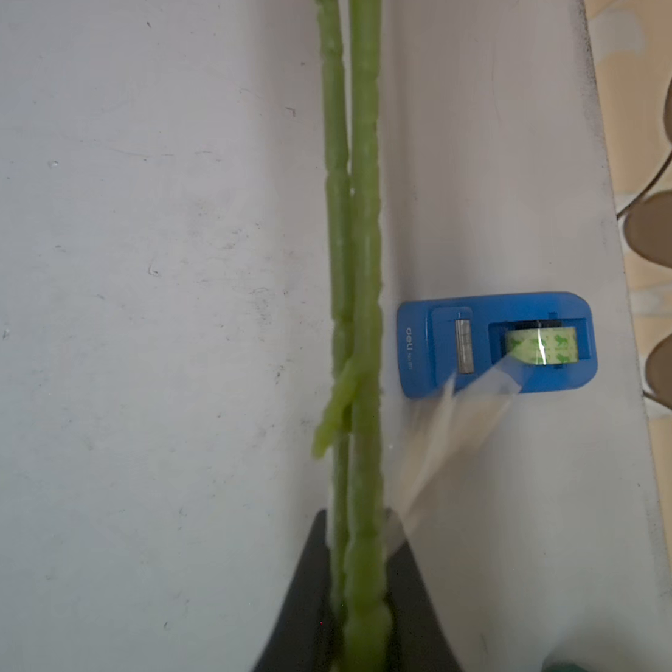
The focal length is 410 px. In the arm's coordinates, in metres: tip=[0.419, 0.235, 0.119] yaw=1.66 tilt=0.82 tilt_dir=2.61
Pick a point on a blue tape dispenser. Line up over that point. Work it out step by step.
Blue tape dispenser: pixel (496, 342)
Going straight down, the gripper lands at: (229, 457)
Error right in the picture ≈ 0.134 m
Error up in the picture ≈ 0.052 m
Picture right, in the arm's axes = (cos(yaw), sin(yaw)) = (cos(1.66), sin(1.66)) = (-0.089, 0.996)
Picture up, in the arm's axes = (-sin(yaw), cos(yaw)) = (-0.996, -0.089)
Move = error right × picture right + error up × picture up = 0.134 × (-0.089, 0.996) + 0.052 × (-0.996, -0.089) = (-0.064, 0.129) m
Target = tip + move = (0.419, 0.235) + (-0.064, 0.129) = (0.355, 0.364) m
Length of the move = √((-0.064)² + 0.129²) = 0.144 m
Lined up before the move (within 0.02 m)? 0.144 ≥ 0.02, so no
